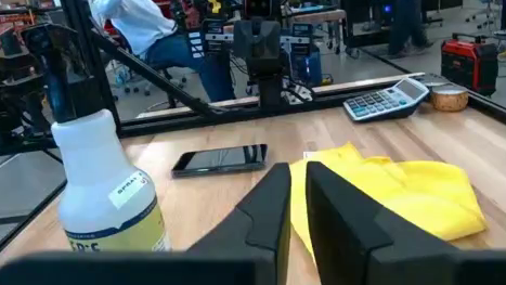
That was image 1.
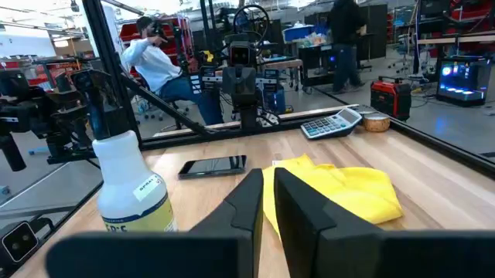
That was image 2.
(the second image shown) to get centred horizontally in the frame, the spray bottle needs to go right.
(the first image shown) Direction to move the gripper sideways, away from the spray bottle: right.
